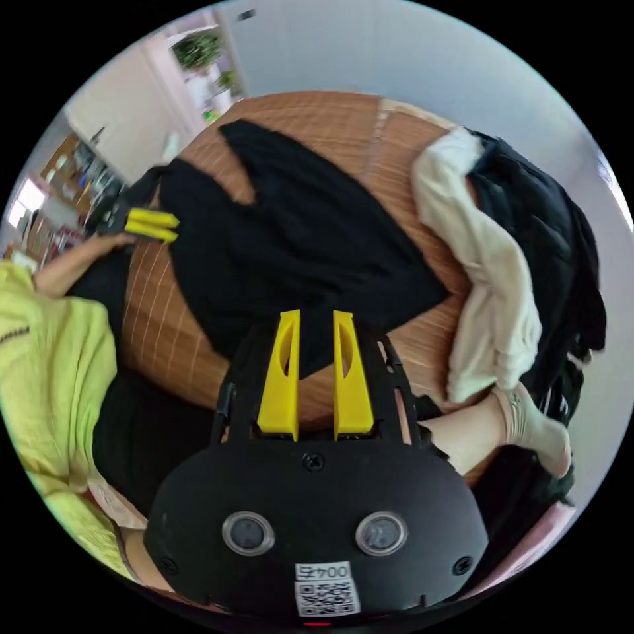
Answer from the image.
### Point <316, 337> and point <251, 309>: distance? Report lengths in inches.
5.5 inches

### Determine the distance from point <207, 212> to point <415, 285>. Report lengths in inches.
21.8 inches

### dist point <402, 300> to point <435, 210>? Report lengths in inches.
9.2 inches

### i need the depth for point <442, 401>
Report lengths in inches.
12.6 inches

